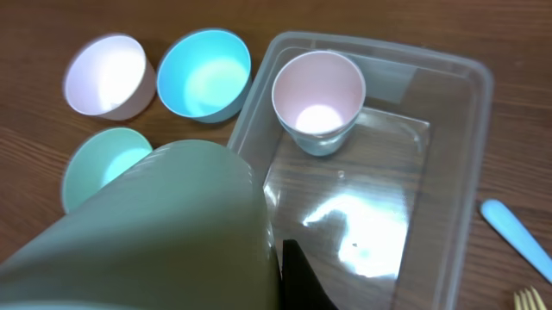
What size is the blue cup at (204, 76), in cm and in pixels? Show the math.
Real span ~ 11.5 cm
Edge pixels: (158, 76), (249, 76)
Apparent span = 249 - 158 = 91 px
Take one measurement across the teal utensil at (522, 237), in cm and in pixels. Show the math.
Real span ~ 1.9 cm
Edge pixels: (514, 246), (528, 232)
Apparent span = sqrt((528 - 514)**2 + (246 - 232)**2) = 20 px
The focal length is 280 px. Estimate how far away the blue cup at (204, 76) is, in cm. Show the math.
Distance from the camera = focal length * real span / apparent span = 280 * 11.5 / 91 = 35.4 cm
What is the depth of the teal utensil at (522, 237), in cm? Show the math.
Distance from the camera = focal length * real span / apparent span = 280 * 1.9 / 20 = 26.6 cm
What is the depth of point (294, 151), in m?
0.332
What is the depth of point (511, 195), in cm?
27.4
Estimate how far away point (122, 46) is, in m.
0.387
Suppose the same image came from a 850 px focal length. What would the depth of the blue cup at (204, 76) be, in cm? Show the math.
Distance from the camera = focal length * real span / apparent span = 850 * 11.5 / 91 = 107.4 cm
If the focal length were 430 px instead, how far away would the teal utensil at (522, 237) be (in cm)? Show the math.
Distance from the camera = focal length * real span / apparent span = 430 * 1.9 / 20 = 40.9 cm
